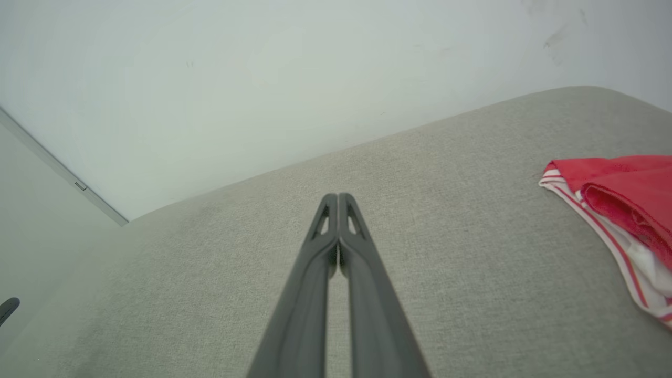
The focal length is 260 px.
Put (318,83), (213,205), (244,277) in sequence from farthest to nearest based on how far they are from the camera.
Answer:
1. (318,83)
2. (213,205)
3. (244,277)

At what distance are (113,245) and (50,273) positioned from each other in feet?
1.46

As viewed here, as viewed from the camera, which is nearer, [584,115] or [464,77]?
[584,115]

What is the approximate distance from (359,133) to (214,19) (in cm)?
40.6

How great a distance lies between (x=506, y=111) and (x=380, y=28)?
0.29 metres

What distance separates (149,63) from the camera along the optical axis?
0.60 metres

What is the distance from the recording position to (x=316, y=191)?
394 millimetres

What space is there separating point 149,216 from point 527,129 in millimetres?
804

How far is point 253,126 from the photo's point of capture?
674 mm

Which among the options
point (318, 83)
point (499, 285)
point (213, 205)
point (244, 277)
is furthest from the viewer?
point (318, 83)

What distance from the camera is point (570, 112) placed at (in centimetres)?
32.8

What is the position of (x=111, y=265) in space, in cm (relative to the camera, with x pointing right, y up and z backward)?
(-43.1, -15.1, -47.9)

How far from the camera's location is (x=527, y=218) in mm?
231

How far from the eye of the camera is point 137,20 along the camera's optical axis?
1.804 feet

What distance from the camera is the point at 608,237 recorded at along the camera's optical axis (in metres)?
0.19

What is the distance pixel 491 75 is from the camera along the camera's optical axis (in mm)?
541

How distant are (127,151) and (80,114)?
0.15 meters

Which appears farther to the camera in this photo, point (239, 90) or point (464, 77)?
point (239, 90)

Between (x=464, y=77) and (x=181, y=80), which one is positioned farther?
(x=181, y=80)

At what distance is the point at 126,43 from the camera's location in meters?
0.58

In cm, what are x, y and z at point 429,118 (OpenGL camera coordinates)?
(22.5, 16.4, -61.0)

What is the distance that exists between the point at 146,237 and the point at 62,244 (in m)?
0.60

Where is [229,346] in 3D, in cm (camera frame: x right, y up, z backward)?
(-10.2, -15.5, -24.5)
